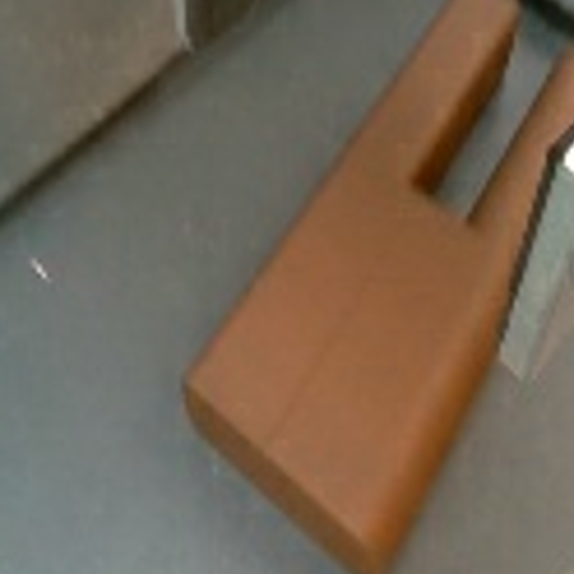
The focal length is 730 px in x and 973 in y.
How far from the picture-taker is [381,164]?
8.53 inches

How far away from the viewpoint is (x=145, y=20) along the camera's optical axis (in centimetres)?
25.6

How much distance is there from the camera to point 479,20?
0.24 m

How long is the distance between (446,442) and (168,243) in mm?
102

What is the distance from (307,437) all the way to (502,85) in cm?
13.9

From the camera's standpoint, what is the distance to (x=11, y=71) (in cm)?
23.4

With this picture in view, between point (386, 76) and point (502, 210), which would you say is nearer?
point (502, 210)

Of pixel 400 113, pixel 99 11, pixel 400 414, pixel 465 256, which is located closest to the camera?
pixel 400 414

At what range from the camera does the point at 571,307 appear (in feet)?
0.41

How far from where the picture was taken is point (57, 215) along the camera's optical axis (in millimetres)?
242

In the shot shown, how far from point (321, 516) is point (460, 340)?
0.05 m

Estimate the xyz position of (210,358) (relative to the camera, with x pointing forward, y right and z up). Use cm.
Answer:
(18.9, -2.0, -1.4)

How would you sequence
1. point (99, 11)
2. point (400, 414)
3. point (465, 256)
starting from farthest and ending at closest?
1. point (99, 11)
2. point (465, 256)
3. point (400, 414)

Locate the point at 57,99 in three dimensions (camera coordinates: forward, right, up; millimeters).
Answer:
(242, -75, 46)

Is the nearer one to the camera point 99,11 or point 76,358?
point 76,358

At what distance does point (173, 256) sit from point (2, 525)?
78 mm

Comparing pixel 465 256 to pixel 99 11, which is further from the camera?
pixel 99 11

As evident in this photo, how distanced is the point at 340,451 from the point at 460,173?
0.10 metres

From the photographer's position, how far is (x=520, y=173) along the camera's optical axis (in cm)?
21.5

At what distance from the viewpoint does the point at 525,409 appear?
0.678ft

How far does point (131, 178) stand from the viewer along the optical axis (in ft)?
0.81

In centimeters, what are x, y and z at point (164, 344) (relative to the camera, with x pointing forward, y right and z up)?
(21.9, -3.7, -1.3)

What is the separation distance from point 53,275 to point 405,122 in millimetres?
116
